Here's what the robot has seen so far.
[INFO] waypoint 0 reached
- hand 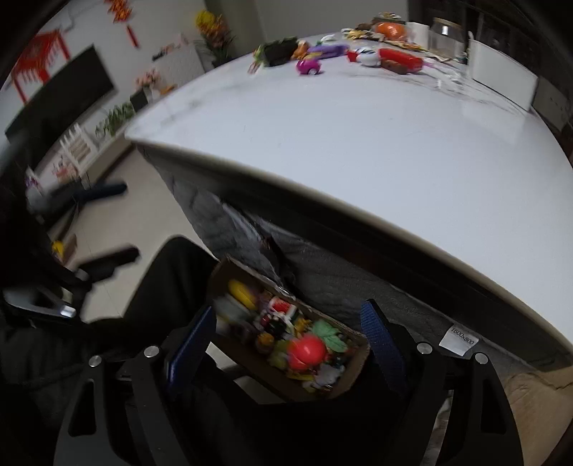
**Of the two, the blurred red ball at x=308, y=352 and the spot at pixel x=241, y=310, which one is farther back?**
spot at pixel x=241, y=310

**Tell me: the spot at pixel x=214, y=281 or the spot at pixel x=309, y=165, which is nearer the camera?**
spot at pixel x=309, y=165

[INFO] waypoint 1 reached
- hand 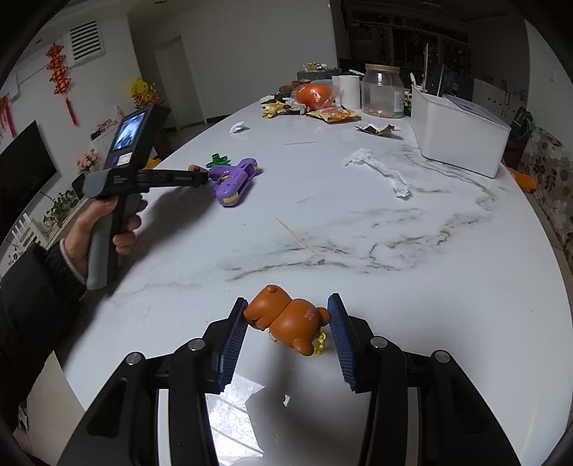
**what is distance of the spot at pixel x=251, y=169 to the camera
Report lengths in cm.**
29.2

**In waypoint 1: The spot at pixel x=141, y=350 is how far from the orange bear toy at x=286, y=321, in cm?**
15.1

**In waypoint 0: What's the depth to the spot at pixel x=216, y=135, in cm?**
17.6

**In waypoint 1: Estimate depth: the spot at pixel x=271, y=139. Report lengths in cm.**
40.0

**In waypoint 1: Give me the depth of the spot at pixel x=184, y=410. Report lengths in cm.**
4.3

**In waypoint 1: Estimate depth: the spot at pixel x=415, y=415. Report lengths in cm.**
9.5

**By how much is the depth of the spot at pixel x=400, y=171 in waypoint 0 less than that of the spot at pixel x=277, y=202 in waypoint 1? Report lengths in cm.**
13.8

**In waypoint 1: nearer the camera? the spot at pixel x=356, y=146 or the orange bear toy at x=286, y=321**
orange bear toy at x=286, y=321

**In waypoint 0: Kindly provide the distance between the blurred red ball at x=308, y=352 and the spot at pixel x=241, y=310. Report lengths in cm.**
24.9

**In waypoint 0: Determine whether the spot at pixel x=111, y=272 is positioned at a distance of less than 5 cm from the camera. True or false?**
false

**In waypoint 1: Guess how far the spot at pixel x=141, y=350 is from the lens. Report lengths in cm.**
15.0

